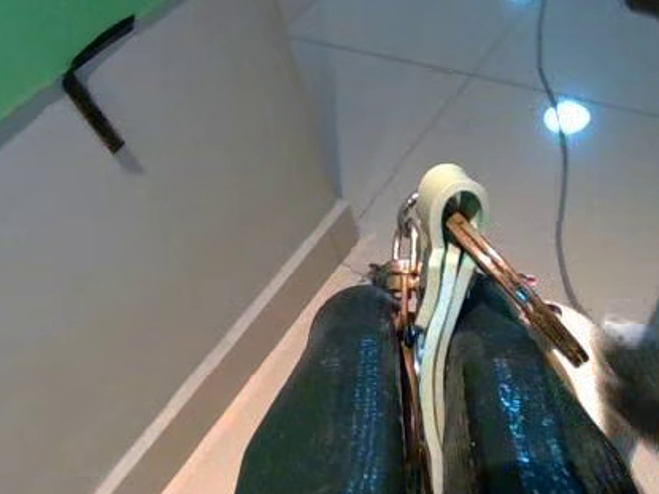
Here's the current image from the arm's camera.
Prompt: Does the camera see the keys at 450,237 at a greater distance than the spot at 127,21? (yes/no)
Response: No.

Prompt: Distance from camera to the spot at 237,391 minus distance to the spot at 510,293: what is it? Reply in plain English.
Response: 86.9 centimetres behind.

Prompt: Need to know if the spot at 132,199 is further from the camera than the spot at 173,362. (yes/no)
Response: No.

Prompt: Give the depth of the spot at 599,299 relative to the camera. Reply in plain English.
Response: The spot at 599,299 sits about 91.5 centimetres away.

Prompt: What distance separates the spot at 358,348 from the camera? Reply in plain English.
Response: Estimated at 7.3 centimetres.

